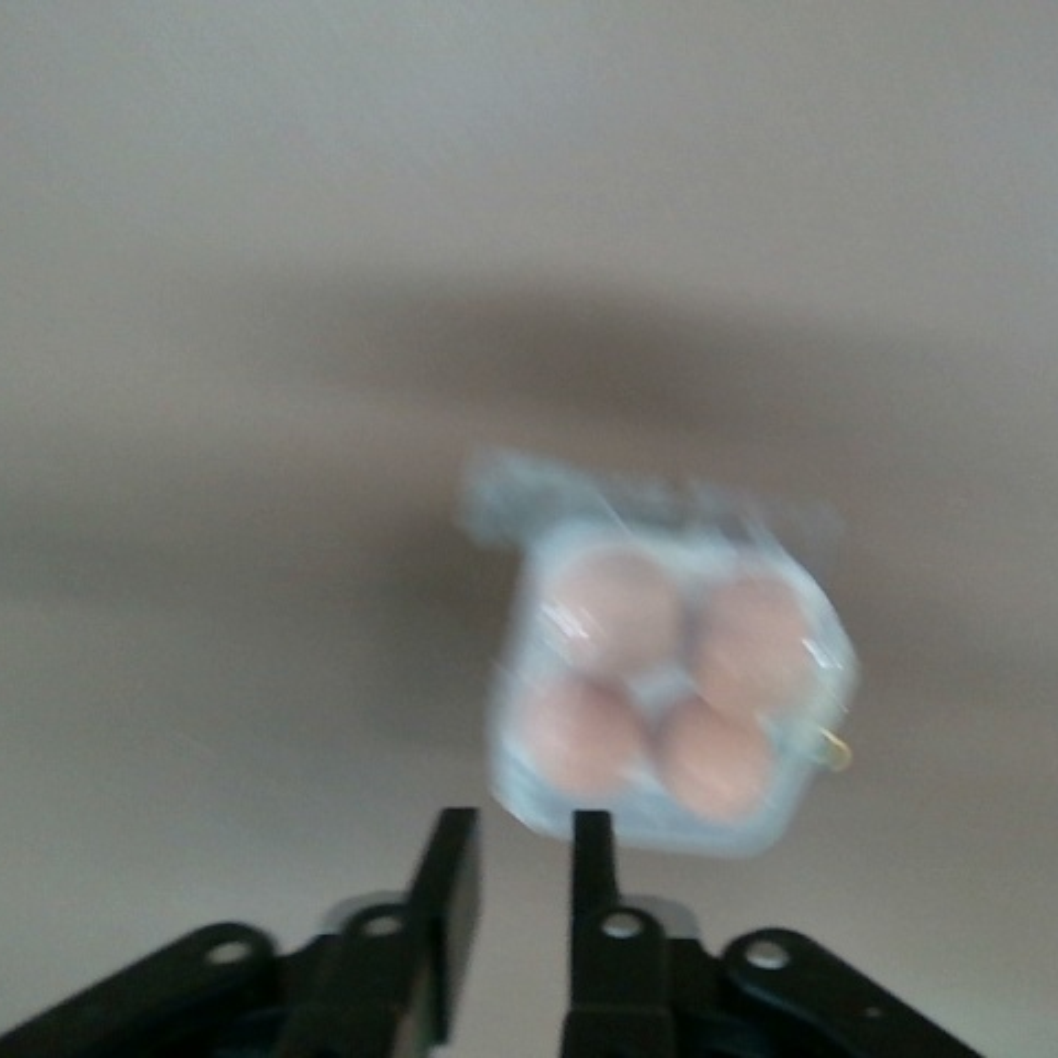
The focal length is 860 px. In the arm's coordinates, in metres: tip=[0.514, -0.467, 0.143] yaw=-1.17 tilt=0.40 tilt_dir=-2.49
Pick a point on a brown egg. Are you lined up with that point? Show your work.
Brown egg: pixel (715, 759)
Where the gripper would land: (500, 521)
Gap right in the picture ≈ 0.067 m
Gap up in the picture ≈ -0.070 m
Picture right, in the arm's axes = (cos(yaw), sin(yaw)) = (cos(-1.17), sin(-1.17)) = (0.390, -0.921)
Picture up, in the arm's axes = (-sin(yaw), cos(yaw)) = (0.921, 0.390)
Move = gap right * picture right + gap up * picture up = 0.067 * (0.390, -0.921) + (-0.070) * (0.921, 0.390) = (-0.038, -0.089) m
Target = tip + move = (0.514, -0.467) + (-0.038, -0.089) = (0.476, -0.556) m
Distance to move = sqrt((-0.038)^2 + (-0.089)^2) = 0.097 m
Lined up (within 0.02 m)? 0.097 >= 0.02, so no
